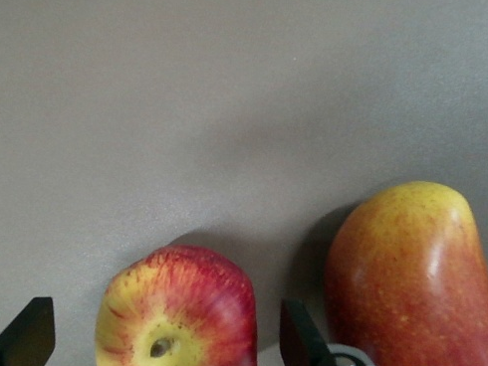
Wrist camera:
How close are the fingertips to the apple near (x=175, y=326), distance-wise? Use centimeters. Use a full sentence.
The apple near (x=175, y=326) sits 2.4 centimeters from the gripper's fingertips.
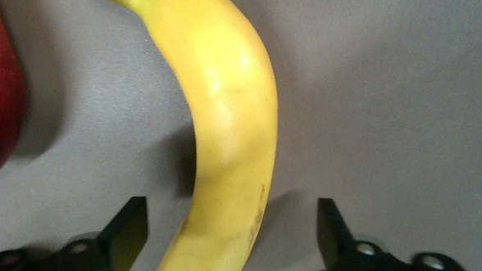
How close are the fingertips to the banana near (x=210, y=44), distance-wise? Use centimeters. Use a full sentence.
The banana near (x=210, y=44) sits 9.3 centimeters from the gripper's fingertips.
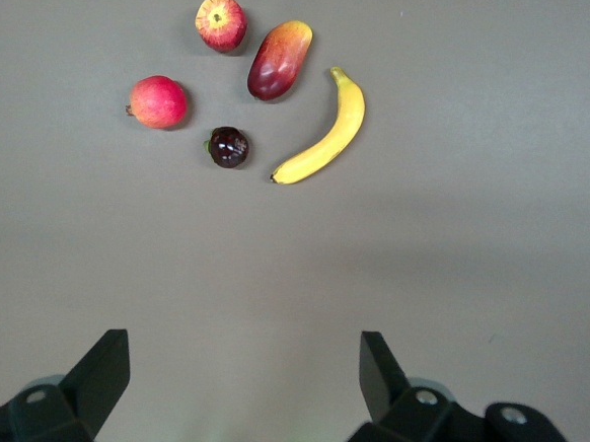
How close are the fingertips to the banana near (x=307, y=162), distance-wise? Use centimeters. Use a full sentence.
The banana near (x=307, y=162) sits 43.3 centimeters from the gripper's fingertips.
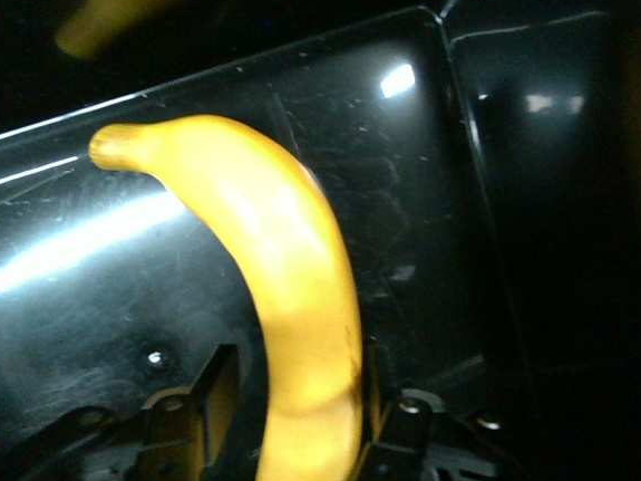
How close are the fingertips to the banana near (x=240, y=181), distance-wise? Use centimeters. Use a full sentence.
The banana near (x=240, y=181) sits 8.2 centimeters from the gripper's fingertips.
